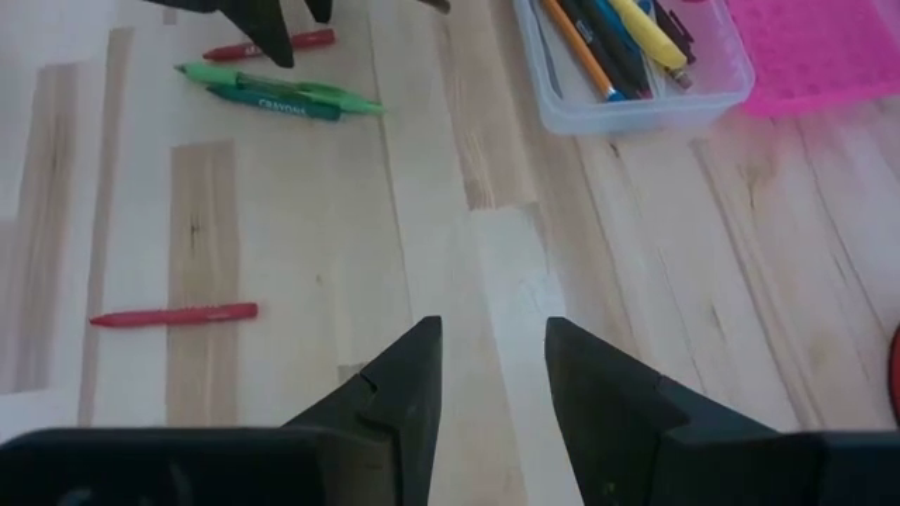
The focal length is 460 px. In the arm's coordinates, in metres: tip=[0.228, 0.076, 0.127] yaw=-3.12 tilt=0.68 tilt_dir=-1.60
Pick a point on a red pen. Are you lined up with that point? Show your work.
Red pen: pixel (232, 311)
Going straight down, the gripper lands at: (460, 376)
Gap right in the image ≈ -0.126 m
Gap up in the image ≈ 0.034 m
Image right, in the arm's axes = (cos(yaw), sin(yaw)) = (cos(-3.12), sin(-3.12)) = (-1.000, -0.022)
Image up, in the arm's axes = (-sin(yaw), cos(yaw)) = (0.022, -1.000)
Move = gap right · image right + gap up · image up = -0.126 · (-1.000, -0.022) + 0.034 · (0.022, -1.000) = (0.127, -0.031) m
New position = tip + move = (0.228, 0.076) + (0.127, -0.031) = (0.355, 0.045) m
Distance to move = √(0.127² + (-0.031)²) = 0.131 m
Lined up (within 0.02 m)? 0.131 ≥ 0.02, so no
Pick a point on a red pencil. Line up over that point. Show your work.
Red pencil: pixel (314, 40)
Going straight down, the gripper lands at: (460, 376)
Gap right in the image ≈ -0.100 m
Gap up in the image ≈ 0.223 m
Image right, in the arm's axes = (cos(yaw), sin(yaw)) = (cos(-3.12), sin(-3.12)) = (-1.000, -0.022)
Image up, in the arm's axes = (-sin(yaw), cos(yaw)) = (0.022, -1.000)
Move = gap right · image right + gap up · image up = -0.100 · (-1.000, -0.022) + 0.223 · (0.022, -1.000) = (0.105, -0.221) m
New position = tip + move = (0.228, 0.076) + (0.105, -0.221) = (0.333, -0.145) m
Distance to move = √(0.105² + (-0.221)²) = 0.245 m
Lined up already (within 0.02 m)? 0.245 ≥ 0.02, so no
